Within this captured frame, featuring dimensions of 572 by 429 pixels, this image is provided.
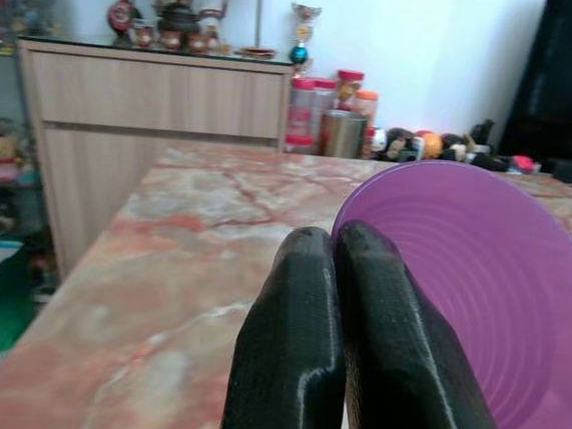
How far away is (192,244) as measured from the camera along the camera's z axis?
1.509ft

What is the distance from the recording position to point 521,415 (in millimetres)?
104

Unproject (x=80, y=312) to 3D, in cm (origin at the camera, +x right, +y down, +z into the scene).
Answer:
(-16.9, 8.0, 33.8)

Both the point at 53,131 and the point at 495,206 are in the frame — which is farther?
the point at 53,131

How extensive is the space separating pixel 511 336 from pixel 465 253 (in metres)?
0.028

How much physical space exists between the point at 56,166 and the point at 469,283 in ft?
3.385

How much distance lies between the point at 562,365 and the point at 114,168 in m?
0.996

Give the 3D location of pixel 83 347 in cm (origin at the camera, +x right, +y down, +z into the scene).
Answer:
(-14.9, 9.8, 30.3)

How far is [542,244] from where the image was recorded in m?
0.117

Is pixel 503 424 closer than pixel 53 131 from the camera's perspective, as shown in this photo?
Yes

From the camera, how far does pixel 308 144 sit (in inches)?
45.70

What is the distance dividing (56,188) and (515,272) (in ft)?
3.499

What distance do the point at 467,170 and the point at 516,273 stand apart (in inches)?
1.39

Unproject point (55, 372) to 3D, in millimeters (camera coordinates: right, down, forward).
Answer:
(-157, 108, 281)

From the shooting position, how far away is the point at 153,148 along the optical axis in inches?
37.37

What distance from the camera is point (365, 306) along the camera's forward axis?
66mm

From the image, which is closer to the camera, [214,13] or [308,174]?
[308,174]

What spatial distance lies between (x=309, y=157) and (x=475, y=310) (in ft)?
2.328

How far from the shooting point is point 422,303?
6.6 centimetres

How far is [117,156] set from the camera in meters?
0.955

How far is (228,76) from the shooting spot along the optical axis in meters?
0.890

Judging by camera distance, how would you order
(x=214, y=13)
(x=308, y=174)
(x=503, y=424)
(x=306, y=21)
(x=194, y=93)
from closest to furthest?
(x=503, y=424), (x=308, y=174), (x=194, y=93), (x=214, y=13), (x=306, y=21)

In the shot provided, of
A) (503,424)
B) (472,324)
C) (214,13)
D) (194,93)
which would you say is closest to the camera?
(503,424)
